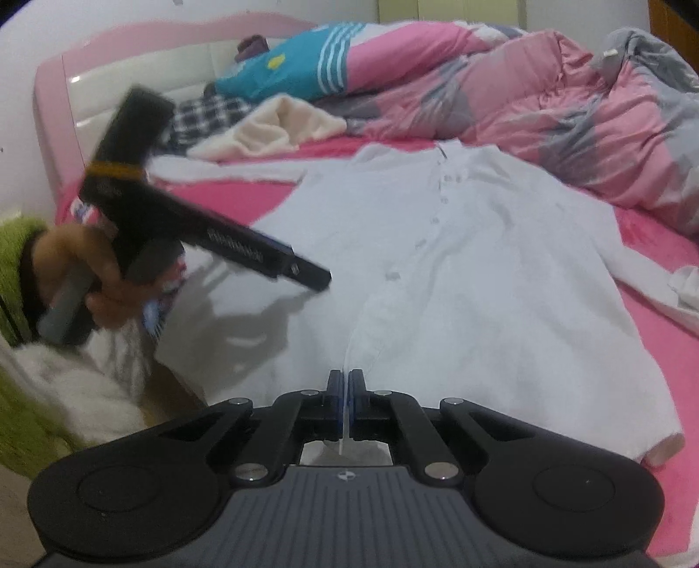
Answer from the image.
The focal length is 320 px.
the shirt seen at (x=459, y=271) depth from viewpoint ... 0.270 m.
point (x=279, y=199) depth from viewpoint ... 0.436 m.
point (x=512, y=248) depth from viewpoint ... 0.298 m.
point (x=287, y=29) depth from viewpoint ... 1.249 m.
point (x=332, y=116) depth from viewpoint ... 0.695 m.
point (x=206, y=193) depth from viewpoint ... 0.485 m.
